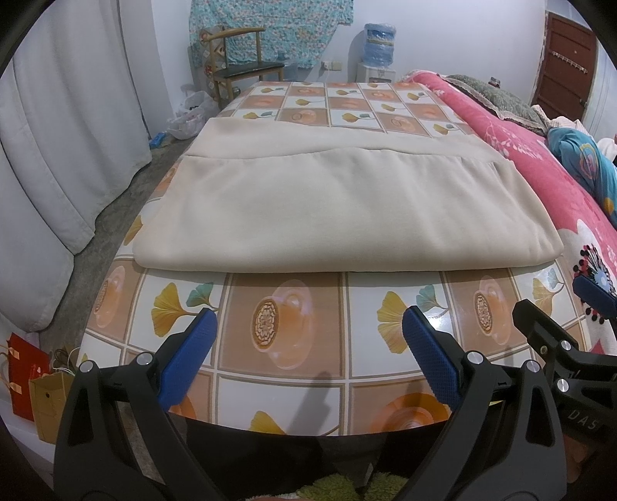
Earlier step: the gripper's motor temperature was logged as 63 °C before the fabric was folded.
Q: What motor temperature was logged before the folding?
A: The logged motor temperature was 63 °C.
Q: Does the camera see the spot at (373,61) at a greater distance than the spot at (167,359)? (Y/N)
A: Y
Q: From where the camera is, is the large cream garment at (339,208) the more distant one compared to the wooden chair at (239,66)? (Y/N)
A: N
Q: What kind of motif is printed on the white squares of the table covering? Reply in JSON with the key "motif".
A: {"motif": "leaves"}
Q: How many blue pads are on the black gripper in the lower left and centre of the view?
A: There are two blue pads.
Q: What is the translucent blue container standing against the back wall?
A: A water cooler bottle
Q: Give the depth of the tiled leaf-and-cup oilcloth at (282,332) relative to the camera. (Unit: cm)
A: 17.2
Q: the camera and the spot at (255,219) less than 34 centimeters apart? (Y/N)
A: Y
